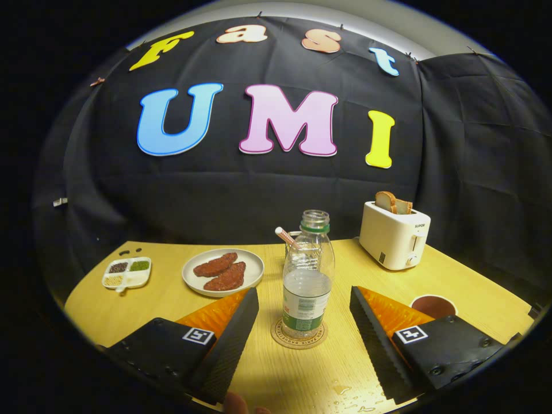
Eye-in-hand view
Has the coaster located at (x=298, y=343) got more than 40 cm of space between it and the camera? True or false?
false
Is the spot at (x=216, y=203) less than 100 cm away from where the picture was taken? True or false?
true
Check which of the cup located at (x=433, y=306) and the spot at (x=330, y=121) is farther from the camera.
the spot at (x=330, y=121)
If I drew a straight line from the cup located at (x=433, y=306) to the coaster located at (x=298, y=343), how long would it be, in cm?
about 20.8 cm
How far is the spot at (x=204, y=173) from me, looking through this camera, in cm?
about 56.0 cm
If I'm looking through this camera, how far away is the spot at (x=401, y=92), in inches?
about 25.8 in
